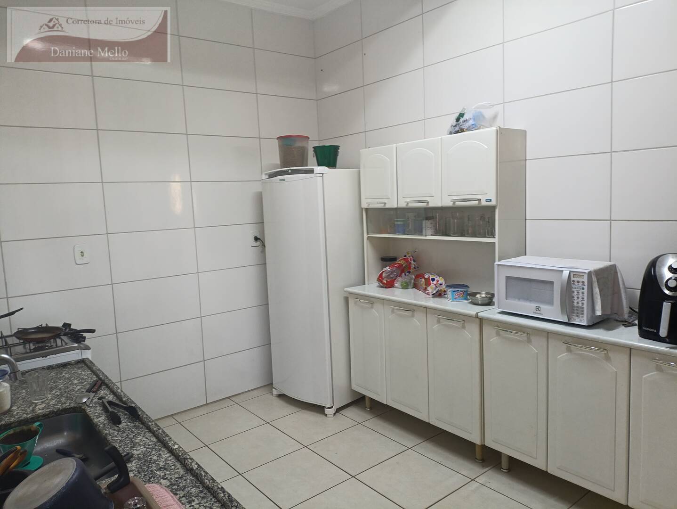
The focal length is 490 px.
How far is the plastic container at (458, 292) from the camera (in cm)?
277.2
